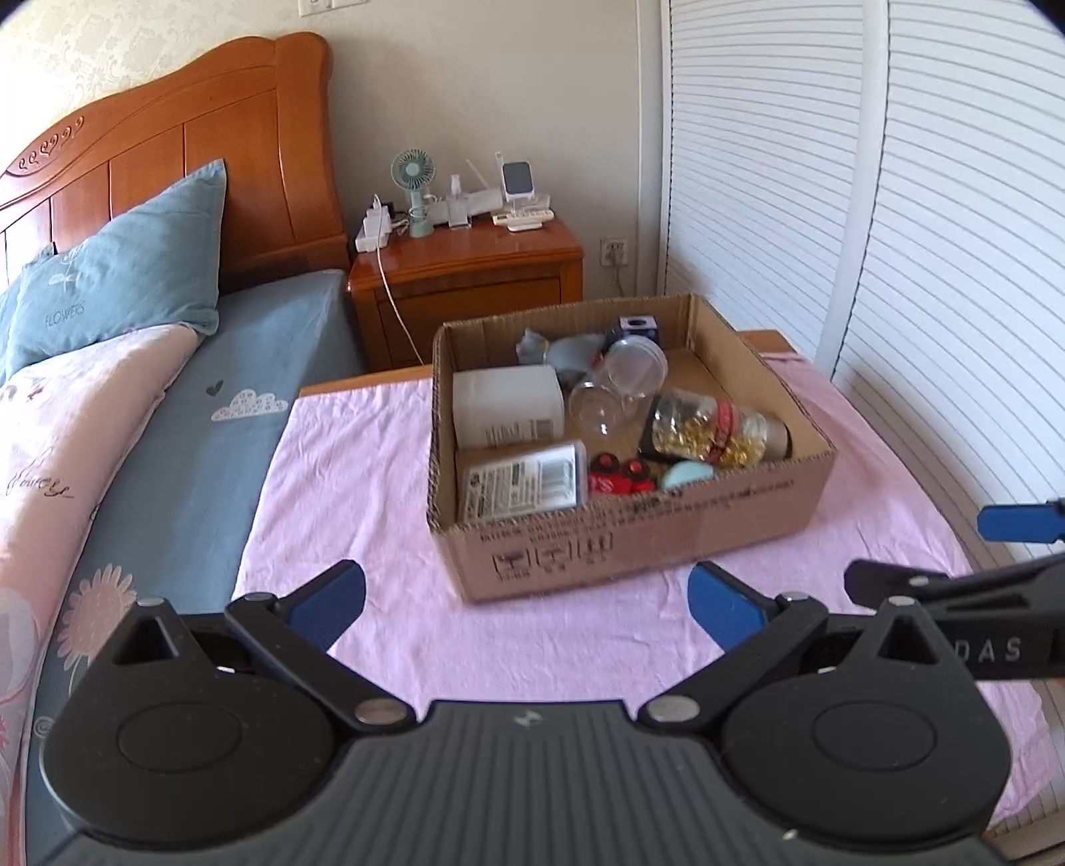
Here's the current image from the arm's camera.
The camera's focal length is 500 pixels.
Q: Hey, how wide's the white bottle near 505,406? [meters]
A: 0.083m
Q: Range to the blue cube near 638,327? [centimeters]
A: 42.6cm
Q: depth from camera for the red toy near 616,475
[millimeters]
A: 321mm
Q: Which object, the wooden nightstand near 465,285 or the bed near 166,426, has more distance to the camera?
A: the wooden nightstand
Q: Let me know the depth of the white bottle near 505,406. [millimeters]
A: 372mm
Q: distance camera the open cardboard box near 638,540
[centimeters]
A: 28.4cm
